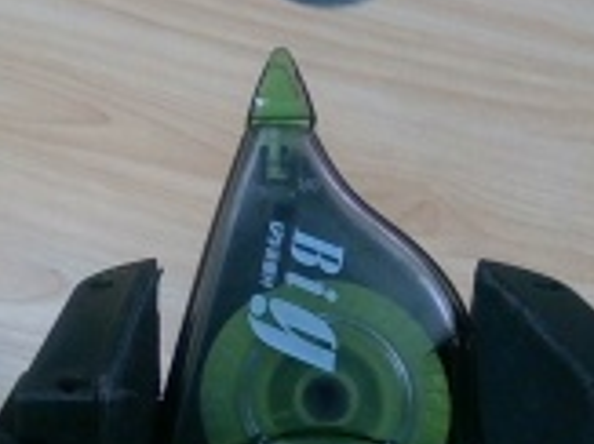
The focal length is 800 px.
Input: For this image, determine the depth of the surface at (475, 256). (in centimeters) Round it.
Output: 23
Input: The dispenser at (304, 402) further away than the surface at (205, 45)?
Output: no
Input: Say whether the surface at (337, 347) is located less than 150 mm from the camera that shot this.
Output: yes
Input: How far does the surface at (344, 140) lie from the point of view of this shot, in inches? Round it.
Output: 10
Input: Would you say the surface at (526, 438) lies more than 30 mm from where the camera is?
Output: yes
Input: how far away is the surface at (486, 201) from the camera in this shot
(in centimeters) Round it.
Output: 24
